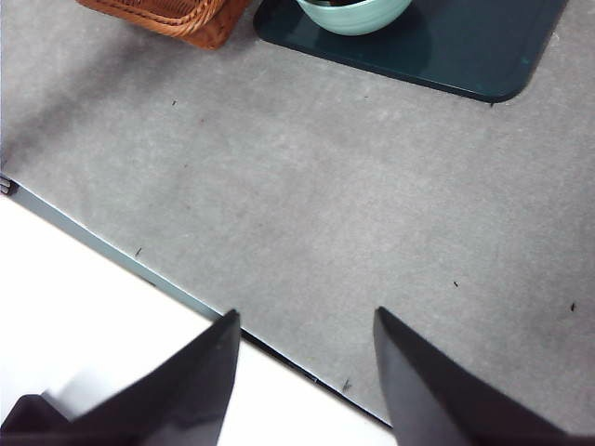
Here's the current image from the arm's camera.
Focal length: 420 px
Q1. The gripper must shift which way to line up with the bowl at (353,14), left or right?
A1. right

Q2. The gripper must shift which way to line up with the plate at (465,47), left or right?
A2. right

Q3. image from the wrist: is it up or down to get on the plate at (465,47)
A3. up

